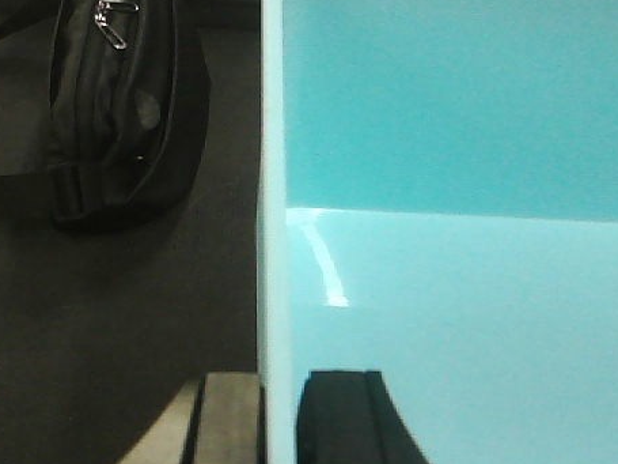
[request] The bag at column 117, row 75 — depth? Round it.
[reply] 60 cm
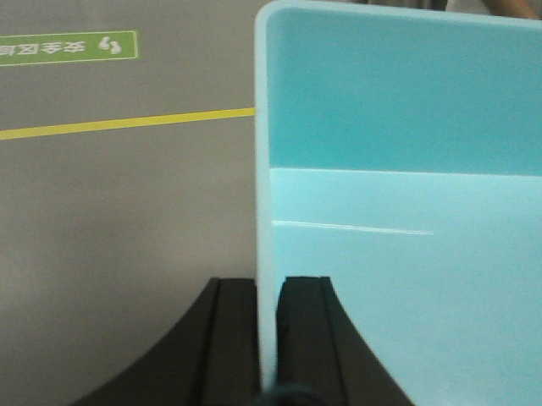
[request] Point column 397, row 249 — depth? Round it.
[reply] 22 cm
